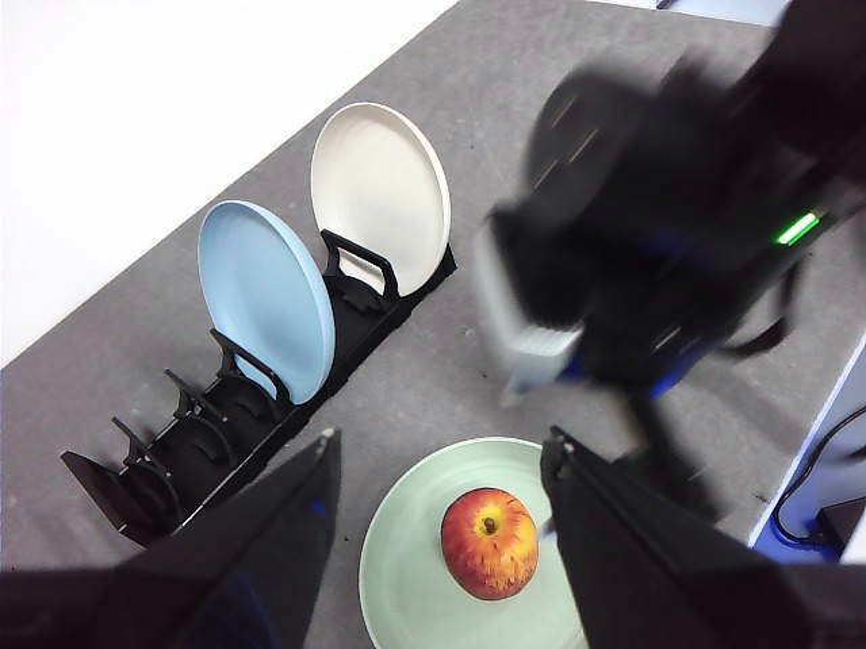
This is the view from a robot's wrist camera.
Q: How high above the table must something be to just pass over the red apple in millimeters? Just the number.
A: 77
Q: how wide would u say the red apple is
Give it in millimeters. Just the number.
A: 67
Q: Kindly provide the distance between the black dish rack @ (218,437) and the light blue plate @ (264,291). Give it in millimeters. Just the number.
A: 148
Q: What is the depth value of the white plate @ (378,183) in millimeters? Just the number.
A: 657
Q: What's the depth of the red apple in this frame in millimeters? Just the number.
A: 423
